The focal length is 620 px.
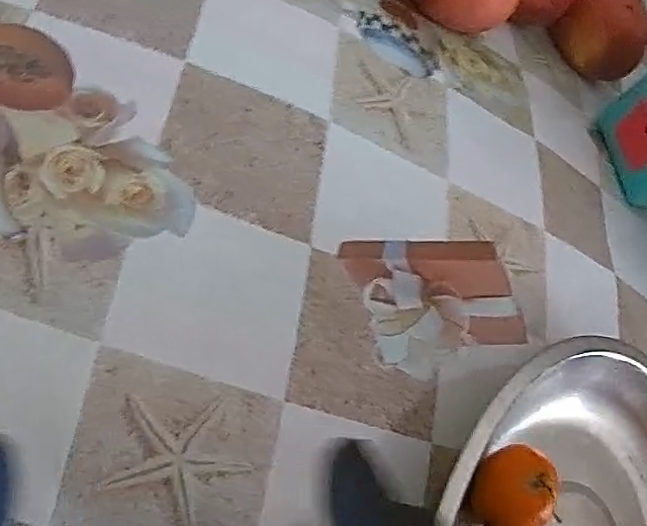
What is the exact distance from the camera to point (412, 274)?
261 millimetres

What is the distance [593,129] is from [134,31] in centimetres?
31.2

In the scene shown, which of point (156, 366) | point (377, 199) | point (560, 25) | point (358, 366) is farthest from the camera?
point (560, 25)

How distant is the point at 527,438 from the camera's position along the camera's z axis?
0.26 m

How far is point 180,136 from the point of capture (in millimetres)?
229

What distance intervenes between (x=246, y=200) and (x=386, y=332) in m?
0.07

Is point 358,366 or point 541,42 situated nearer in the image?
point 358,366

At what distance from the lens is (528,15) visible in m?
0.38

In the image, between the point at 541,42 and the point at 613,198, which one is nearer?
the point at 613,198

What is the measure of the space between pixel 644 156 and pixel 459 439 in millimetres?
244

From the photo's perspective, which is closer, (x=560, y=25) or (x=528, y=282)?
(x=528, y=282)

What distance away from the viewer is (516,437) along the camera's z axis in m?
0.26

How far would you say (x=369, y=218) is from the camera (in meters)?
0.26

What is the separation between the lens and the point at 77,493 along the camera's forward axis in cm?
16.6

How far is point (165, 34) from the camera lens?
0.24m

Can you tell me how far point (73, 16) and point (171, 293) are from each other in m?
0.12

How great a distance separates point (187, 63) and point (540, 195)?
20.0 centimetres

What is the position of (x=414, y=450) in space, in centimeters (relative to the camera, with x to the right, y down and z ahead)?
(3.7, 7.1, 23.1)

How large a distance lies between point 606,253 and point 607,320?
44 mm

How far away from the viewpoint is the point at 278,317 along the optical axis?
22.2 cm

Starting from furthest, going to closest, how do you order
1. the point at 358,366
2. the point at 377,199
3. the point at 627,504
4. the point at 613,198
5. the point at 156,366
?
the point at 613,198, the point at 627,504, the point at 377,199, the point at 358,366, the point at 156,366

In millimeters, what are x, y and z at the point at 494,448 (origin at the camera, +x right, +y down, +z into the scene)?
(74, 75, 245)

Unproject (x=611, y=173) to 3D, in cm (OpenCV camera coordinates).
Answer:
(19.9, -6.0, 38.8)
